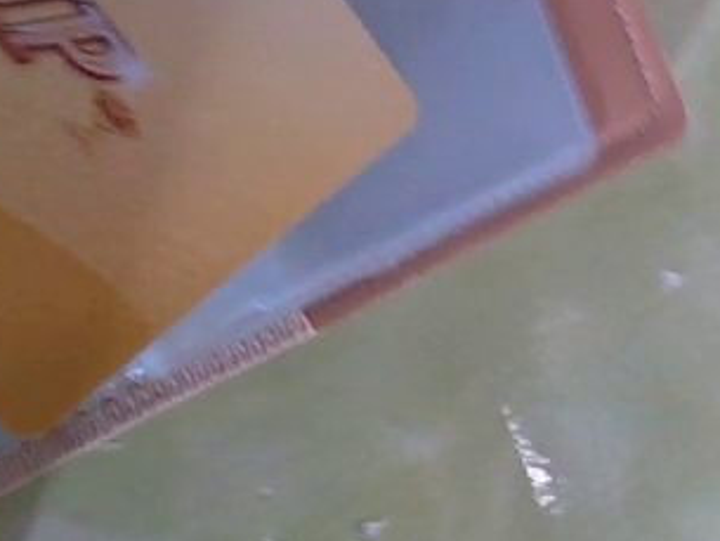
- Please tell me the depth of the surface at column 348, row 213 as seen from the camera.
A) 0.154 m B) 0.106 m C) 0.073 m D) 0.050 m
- B
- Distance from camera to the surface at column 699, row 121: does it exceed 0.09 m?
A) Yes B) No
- A
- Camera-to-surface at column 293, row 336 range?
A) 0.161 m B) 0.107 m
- B
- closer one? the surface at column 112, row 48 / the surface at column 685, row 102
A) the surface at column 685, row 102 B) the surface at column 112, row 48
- B
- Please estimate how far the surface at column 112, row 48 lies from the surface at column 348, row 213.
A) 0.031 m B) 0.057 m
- A
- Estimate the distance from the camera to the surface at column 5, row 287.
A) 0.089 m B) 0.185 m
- A
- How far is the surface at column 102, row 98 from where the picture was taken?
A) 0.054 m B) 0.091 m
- B
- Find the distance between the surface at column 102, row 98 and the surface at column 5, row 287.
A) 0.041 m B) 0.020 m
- B
